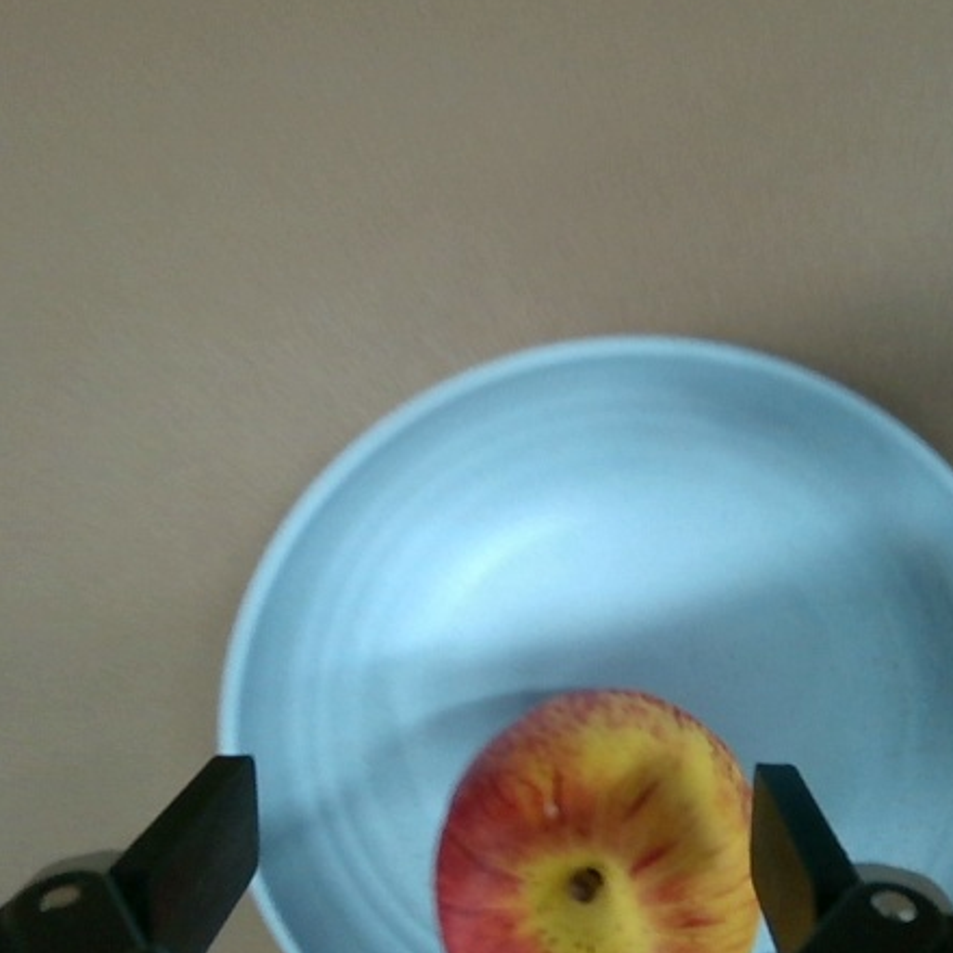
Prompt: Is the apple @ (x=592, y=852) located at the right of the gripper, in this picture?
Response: yes

